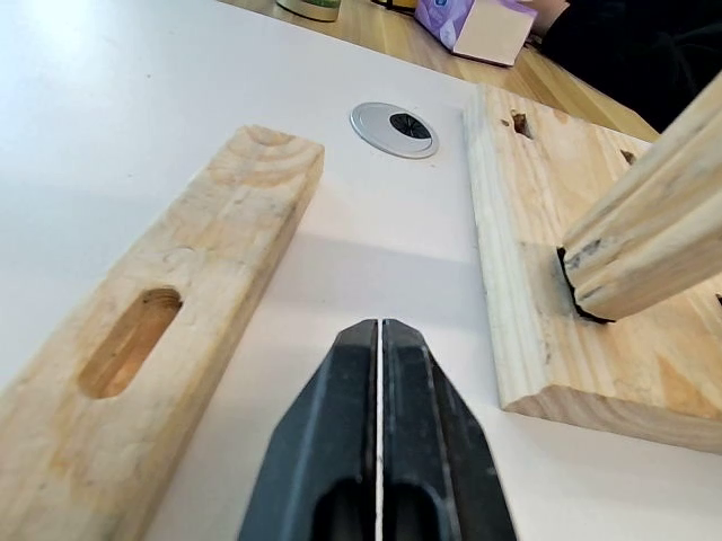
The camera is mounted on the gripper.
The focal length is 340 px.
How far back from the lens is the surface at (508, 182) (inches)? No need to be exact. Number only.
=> 7
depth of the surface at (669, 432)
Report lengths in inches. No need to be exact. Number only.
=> 5
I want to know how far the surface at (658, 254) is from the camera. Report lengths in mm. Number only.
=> 98
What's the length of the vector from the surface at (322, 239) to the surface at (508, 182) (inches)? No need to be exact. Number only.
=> 4
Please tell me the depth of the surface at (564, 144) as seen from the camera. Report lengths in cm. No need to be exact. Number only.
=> 22
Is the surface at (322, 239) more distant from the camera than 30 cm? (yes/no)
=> No.
